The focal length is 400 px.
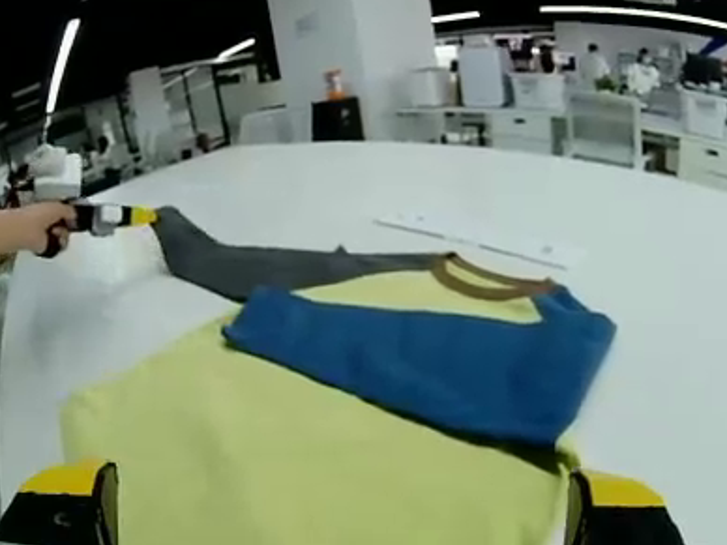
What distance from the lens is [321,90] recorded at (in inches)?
120.25

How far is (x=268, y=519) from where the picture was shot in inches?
7.38

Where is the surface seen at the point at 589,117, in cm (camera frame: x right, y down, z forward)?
(125.7, -86.2, 182.3)

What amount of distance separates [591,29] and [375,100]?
5112mm

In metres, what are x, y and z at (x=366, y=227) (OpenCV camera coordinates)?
(0.005, -0.065, 0.578)

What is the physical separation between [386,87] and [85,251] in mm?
2751

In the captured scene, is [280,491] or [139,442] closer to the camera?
[280,491]

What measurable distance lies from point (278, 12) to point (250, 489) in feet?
12.371

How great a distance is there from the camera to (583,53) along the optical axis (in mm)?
5243

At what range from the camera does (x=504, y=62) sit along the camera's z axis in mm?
2199

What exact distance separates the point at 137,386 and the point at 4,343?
0.345m

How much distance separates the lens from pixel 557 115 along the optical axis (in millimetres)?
1969

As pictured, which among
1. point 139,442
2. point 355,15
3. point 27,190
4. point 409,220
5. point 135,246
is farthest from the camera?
point 355,15

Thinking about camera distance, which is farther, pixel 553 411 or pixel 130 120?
pixel 130 120

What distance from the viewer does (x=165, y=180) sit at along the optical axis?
136.8 cm

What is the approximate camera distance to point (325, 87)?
118.68 inches

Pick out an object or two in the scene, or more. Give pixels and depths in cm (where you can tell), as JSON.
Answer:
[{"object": "garment", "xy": [313, 500], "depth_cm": 19.8}, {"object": "dark grey sleeve", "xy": [255, 263], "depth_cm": 50.8}, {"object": "white table", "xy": [724, 311]}]

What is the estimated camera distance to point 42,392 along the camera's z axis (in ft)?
0.987
